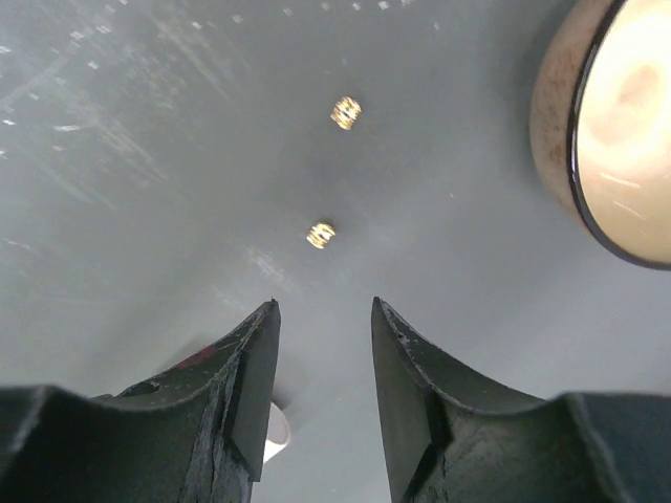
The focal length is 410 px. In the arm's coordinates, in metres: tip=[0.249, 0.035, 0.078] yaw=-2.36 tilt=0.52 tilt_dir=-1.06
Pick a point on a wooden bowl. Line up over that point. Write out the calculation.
Wooden bowl: pixel (608, 127)
Where the gripper would land: (306, 246)
Offset right in the picture ≈ 0.143 m
Offset up in the picture ≈ 0.061 m
Picture right, in the arm's axes = (cos(yaw), sin(yaw)) = (cos(-2.36), sin(-2.36)) = (-0.710, -0.704)
Picture up, in the arm's axes = (-sin(yaw), cos(yaw)) = (0.704, -0.710)
Move = offset right * picture right + offset up * picture up = 0.143 * (-0.710, -0.704) + 0.061 * (0.704, -0.710) = (-0.059, -0.144) m
Goal = tip + move = (0.249, 0.035) + (-0.059, -0.144) = (0.190, -0.109) m
Distance to move = sqrt((-0.059)^2 + (-0.144)^2) = 0.156 m
Already lined up (within 0.02 m)? 0.156 >= 0.02, so no
